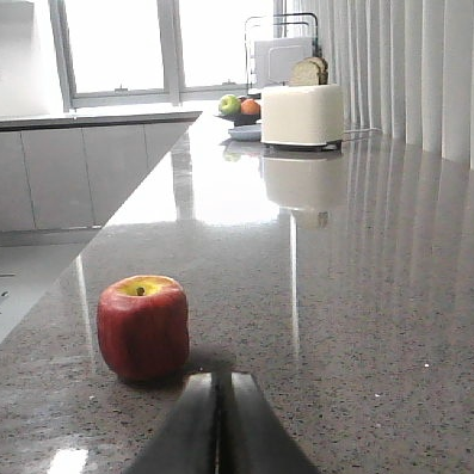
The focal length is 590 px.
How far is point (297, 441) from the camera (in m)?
0.343
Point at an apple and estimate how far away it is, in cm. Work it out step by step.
Pixel: (142, 327)
Edge pixels: (140, 275), (145, 381)
Apparent size = √((145 - 140)² + (381 - 275)²) = 106 px
Physical size ≈ 7.7 cm
Distance = focal length × physical size / apparent size = 590 × 7.7 / 106 = 42.9 cm
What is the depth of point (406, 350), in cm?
45.2
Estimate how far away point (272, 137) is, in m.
1.751
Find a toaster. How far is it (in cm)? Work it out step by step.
Pixel: (302, 114)
Edge pixels: (261, 118), (341, 114)
Apparent size = √((341 - 261)² + (118 - 114)²) = 80 px
Physical size ≈ 23.2 cm
Distance = focal length × physical size / apparent size = 590 × 23.2 / 80 = 171.1 cm
